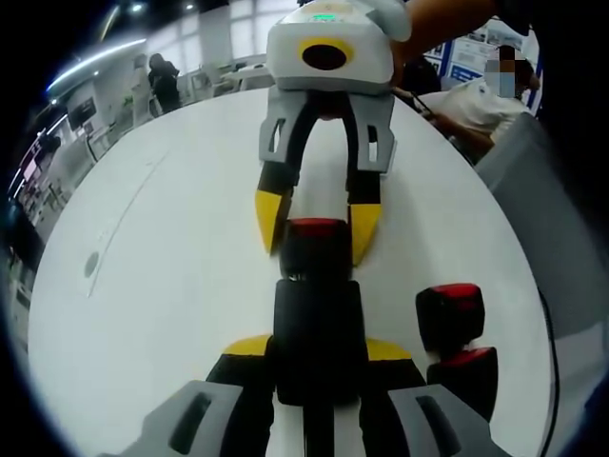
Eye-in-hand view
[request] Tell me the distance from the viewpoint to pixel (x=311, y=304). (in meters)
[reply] 0.104 m
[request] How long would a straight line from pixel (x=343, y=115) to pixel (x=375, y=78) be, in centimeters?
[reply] 5.4 cm
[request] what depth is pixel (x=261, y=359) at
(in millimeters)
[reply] 82 mm
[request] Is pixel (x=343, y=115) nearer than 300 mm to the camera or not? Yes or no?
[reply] Yes
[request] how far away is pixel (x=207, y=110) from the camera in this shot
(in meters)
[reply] 0.409 m
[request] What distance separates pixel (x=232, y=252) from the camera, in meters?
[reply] 0.161 m
